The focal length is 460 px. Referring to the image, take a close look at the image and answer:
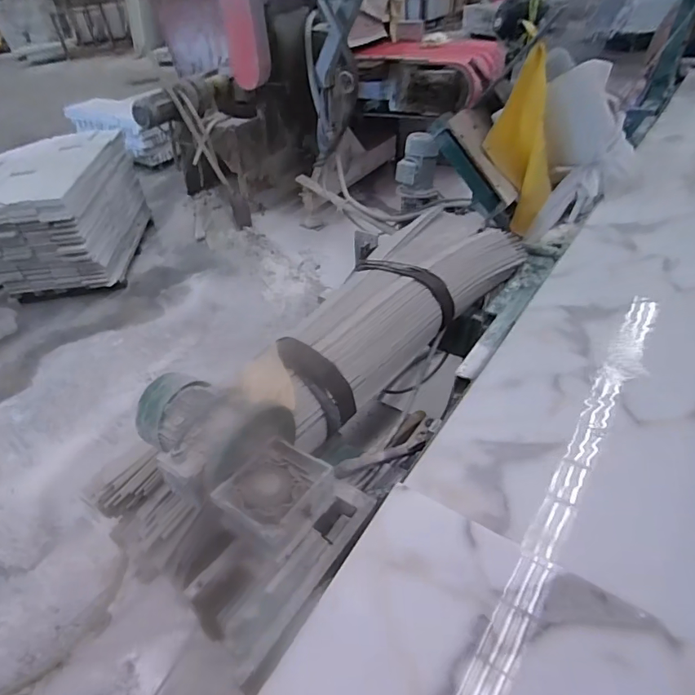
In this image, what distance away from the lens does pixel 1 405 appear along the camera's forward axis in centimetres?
192.5

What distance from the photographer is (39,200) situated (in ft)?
6.93

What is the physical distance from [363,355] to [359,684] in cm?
70.5

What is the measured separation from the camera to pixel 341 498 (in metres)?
0.72

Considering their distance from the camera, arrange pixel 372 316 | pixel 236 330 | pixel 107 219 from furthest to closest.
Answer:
pixel 107 219
pixel 236 330
pixel 372 316

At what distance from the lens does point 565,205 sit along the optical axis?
57.32 inches

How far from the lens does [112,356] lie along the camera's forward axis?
2.18 metres

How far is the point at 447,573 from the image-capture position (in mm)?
587

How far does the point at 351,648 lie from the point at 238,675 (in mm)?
154

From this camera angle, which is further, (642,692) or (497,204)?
(497,204)

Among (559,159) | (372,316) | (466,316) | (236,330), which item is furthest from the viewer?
(236,330)

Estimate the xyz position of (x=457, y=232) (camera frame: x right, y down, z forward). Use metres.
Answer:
(0.285, -0.302, 1.331)

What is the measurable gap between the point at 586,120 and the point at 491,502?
3.981 ft

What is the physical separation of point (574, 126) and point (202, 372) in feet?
5.37

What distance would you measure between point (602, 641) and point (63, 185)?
263.4 centimetres

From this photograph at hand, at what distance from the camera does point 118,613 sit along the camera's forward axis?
4.048 feet

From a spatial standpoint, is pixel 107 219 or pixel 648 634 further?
pixel 107 219

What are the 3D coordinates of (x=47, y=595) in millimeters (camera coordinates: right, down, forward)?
(-940, 774, 1266)

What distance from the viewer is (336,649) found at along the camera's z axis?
520mm

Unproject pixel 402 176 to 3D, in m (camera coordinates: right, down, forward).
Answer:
(0.237, -0.790, 2.320)

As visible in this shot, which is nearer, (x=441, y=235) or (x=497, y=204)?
(x=441, y=235)

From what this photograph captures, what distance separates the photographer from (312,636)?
0.53m

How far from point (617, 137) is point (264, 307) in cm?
156.4
